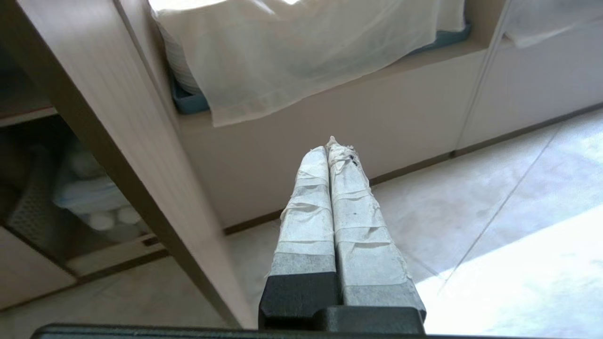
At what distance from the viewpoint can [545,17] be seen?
0.837 meters

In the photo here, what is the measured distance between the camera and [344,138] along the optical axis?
33.86 inches

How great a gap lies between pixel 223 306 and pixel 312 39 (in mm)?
579

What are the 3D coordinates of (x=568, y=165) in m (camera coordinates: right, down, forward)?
(0.945, -0.017, 1.070)

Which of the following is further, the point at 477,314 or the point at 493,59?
the point at 493,59

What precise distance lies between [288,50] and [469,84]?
22.81 inches

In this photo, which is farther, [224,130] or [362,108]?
[362,108]

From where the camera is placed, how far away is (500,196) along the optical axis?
1000mm

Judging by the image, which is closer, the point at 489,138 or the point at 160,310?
the point at 160,310

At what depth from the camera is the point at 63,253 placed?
84.7 centimetres

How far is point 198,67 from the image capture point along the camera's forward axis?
0.650 m

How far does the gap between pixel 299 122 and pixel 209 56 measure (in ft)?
0.843

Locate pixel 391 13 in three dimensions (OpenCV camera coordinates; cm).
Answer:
(21.2, -38.0, 72.8)

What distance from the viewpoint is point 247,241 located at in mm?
953

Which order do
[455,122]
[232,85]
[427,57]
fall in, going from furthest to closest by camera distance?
[455,122]
[427,57]
[232,85]

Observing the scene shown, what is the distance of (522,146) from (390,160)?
0.572 meters

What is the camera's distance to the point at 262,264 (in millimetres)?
894

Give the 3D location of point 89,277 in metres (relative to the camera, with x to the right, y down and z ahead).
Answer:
(-0.640, 0.318, 0.896)

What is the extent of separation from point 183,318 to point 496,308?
2.662 ft

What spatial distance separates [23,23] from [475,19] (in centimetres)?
97.9

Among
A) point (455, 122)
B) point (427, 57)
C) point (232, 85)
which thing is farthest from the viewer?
point (455, 122)

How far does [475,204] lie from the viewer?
3.225 feet

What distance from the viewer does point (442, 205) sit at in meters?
0.993
